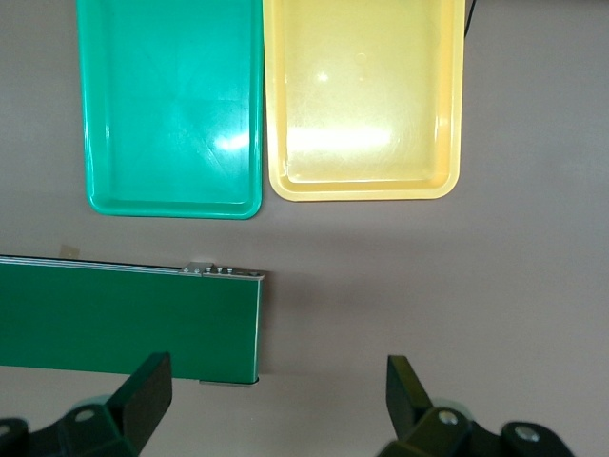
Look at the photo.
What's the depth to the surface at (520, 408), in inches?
22.9 inches.

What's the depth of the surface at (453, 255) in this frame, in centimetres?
55.0 centimetres.

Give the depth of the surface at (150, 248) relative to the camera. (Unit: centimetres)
55.8 centimetres.

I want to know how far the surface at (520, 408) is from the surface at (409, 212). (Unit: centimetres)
36.6 centimetres.

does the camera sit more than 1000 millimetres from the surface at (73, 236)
No.

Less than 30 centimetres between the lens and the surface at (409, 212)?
No.

